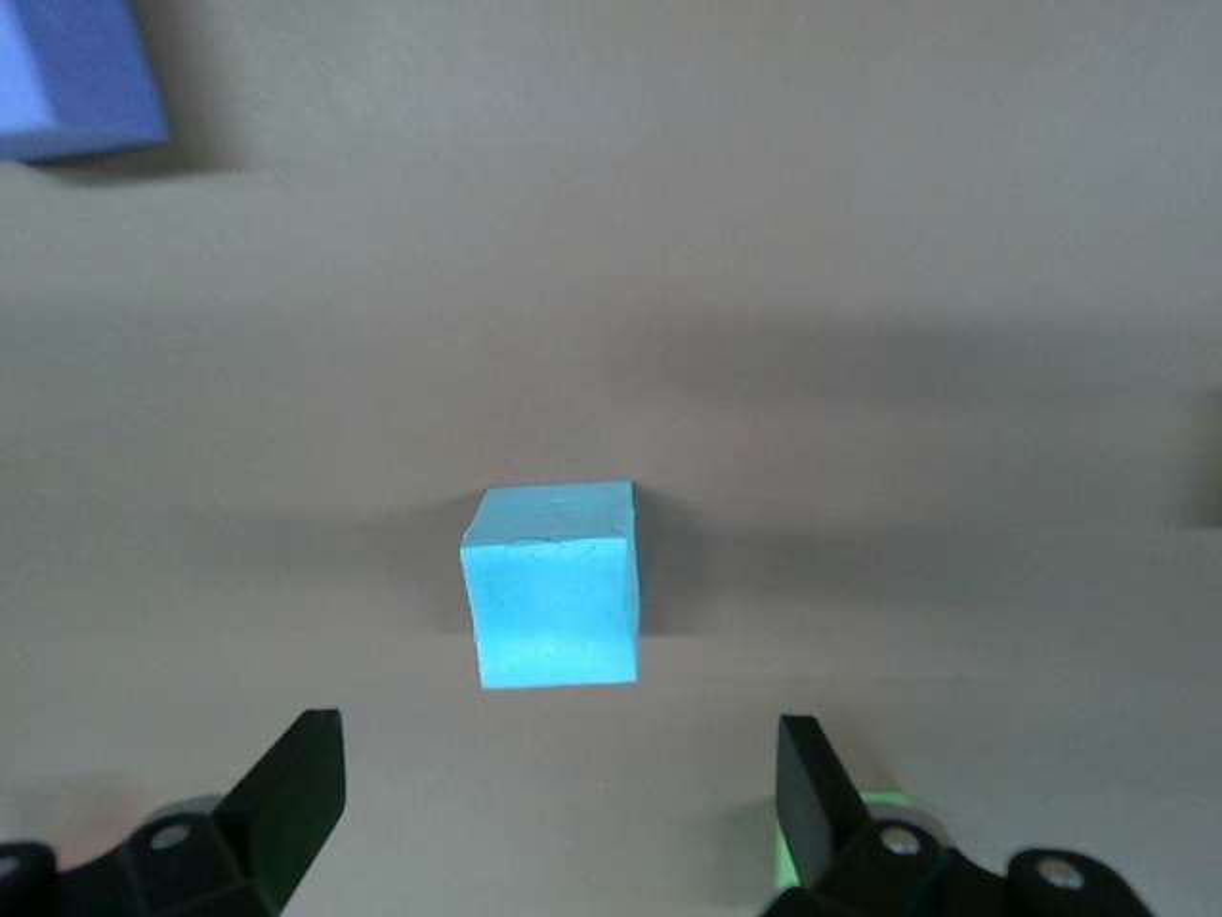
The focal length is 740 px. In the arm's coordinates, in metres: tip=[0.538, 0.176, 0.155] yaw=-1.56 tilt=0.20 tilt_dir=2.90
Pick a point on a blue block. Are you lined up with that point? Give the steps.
Blue block: at (548, 553)
Where the gripper would land: (598, 535)
Offset right in the image ~ -0.017 m
Offset up in the image ~ -0.005 m
Image right, in the arm's axes = (cos(yaw), sin(yaw)) = (cos(-1.56), sin(-1.56)) = (0.011, -1.000)
Image up, in the arm's axes = (-sin(yaw), cos(yaw)) = (1.000, 0.011)
Move = offset right * image right + offset up * image up = -0.017 * (0.011, -1.000) + (-0.005) * (1.000, 0.011) = (-0.005, 0.017) m
New position = tip + move = (0.538, 0.176) + (-0.005, 0.017) = (0.533, 0.193) m
Distance to move = sqrt((-0.005)**2 + 0.017**2) = 0.018 m
Lined up (within 0.02 m)? 0.018 < 0.02, so yes
